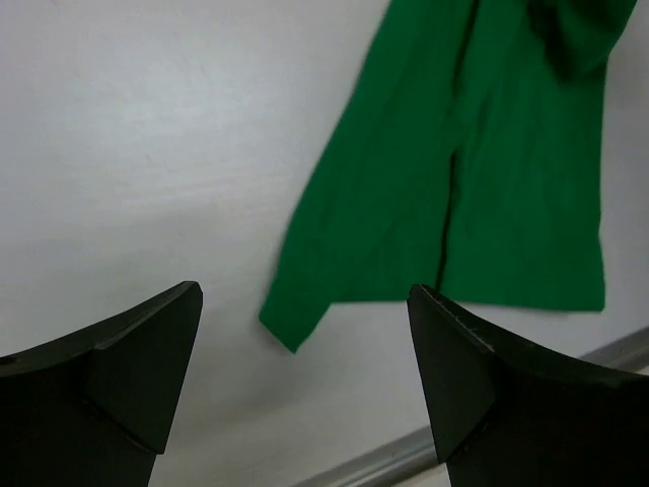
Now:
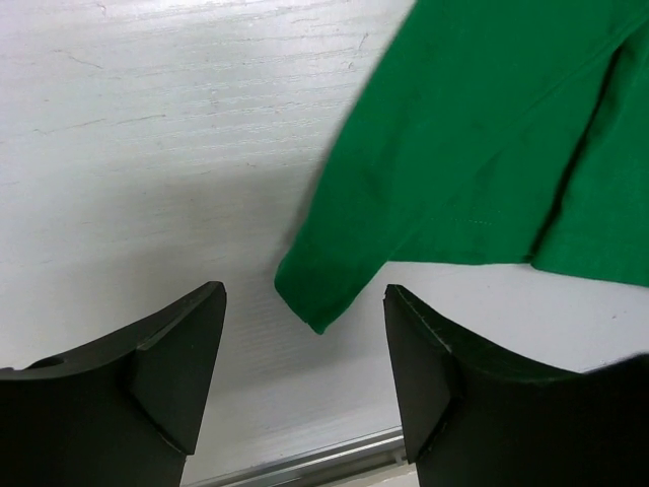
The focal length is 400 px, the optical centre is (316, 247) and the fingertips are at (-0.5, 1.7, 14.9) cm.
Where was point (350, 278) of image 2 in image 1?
[311, 309]
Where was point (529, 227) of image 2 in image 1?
[430, 270]
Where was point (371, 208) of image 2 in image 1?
[318, 262]
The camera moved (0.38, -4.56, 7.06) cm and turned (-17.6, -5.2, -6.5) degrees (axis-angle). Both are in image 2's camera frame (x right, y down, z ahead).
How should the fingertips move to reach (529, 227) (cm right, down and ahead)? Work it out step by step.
Same point in image 1: (430, 270)
Lens distortion: small
Corrected for the turn = (430, 270) rotated by (17.6, 5.2, 6.5) degrees = (478, 160)
Parallax in y = 160 - 227 = -67 px
Pixels from centre = 160 - 247 = -87 px
Depth = (focal length * move down - pixels from centre * move ahead) / parallax = (400 * (-4.56) - (-87) * 7.06) / (-67) = (-1824 - (-614.22)) / (-67) = -1209.78 / (-67) = 18.1 cm
Right of the camera = (x - centre x) * depth / focal length = (529 - 316) * 18.1 / 400 = 9.6 cm
Down from the camera = (y - centre y) * depth / focal length = (227 - 247) * 18.1 / 400 = -0.9 cm
Offset = (right, down, depth) - fingertips = (9.6, -0.9, 18.1) - (-0.5, 1.7, 14.9) = (10.1, -2.6, 3.2) cm
Between the fingers? no
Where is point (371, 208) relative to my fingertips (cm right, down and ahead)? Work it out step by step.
Same point in image 1: (318, 262)
Lens distortion: small
Corrected for the turn = (318, 262) rotated by (17.6, 5.2, 6.5) degrees = (361, 139)
Parallax in y = 139 - 208 = -69 px
Pixels from centre = 139 - 247 = -108 px
Depth = (focal length * move down - pixels from centre * move ahead) / parallax = (400 * (-4.56) - (-108) * 7.06) / (-69) = (-1824 - (-762.48)) / (-69) = -1061.52 / (-69) = 15.4 cm
Right of the camera = (x - centre x) * depth / focal length = (371 - 316) * 15.4 / 400 = 2.1 cm
Down from the camera = (y - centre y) * depth / focal length = (208 - 247) * 15.4 / 400 = -1.5 cm
Offset = (right, down, depth) - fingertips = (2.1, -1.5, 15.4) - (-0.5, 1.7, 14.9) = (2.6, -3.2, 0.5) cm
Between the fingers? no
